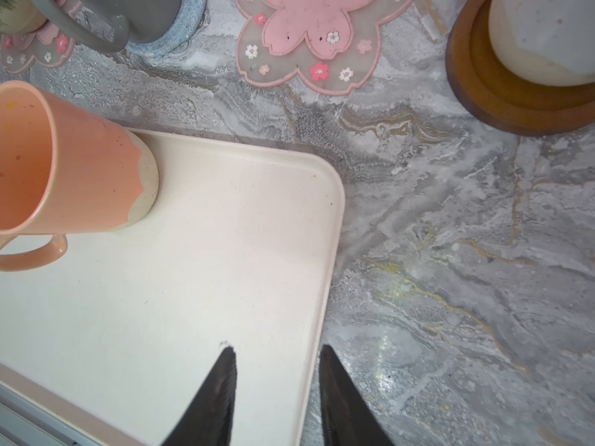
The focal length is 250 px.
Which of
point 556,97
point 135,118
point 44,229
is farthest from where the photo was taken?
point 135,118

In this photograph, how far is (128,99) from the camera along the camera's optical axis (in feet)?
0.782

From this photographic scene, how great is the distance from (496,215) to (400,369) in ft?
0.390

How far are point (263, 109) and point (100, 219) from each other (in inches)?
5.93

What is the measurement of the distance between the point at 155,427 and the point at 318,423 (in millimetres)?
149

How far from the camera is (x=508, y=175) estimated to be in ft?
0.590

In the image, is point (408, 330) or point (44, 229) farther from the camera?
point (408, 330)

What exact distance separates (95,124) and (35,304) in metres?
0.226

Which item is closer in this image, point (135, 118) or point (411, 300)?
point (411, 300)

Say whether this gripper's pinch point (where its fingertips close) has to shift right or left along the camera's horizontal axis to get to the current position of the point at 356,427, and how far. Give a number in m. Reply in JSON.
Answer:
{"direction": "right", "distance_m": 0.023}

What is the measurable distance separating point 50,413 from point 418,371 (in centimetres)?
33.7

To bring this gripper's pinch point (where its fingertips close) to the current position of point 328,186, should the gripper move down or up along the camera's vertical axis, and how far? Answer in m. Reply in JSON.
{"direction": "up", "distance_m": 0.075}

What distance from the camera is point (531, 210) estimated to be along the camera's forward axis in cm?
17.7

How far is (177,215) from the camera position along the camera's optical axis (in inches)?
8.69

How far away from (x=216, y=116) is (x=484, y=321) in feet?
0.827

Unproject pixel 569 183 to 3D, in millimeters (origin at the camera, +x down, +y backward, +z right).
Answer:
(-24, -174, 171)

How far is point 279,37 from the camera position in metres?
0.209

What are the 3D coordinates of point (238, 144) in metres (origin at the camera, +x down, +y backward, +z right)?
(-0.060, -0.200, -0.049)

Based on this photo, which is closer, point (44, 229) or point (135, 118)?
point (44, 229)

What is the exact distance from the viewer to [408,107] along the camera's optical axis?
0.192 metres

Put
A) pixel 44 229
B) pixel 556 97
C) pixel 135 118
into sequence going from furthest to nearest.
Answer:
pixel 135 118, pixel 556 97, pixel 44 229

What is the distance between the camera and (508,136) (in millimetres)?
180

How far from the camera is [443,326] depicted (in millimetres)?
185

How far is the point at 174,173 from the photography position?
222 millimetres

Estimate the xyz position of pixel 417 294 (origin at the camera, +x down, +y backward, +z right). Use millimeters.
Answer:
(47, -188, 84)

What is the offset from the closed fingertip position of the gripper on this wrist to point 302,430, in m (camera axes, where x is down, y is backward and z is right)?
(0.099, -0.100, 0.012)

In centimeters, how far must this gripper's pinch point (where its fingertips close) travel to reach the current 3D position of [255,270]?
11.5
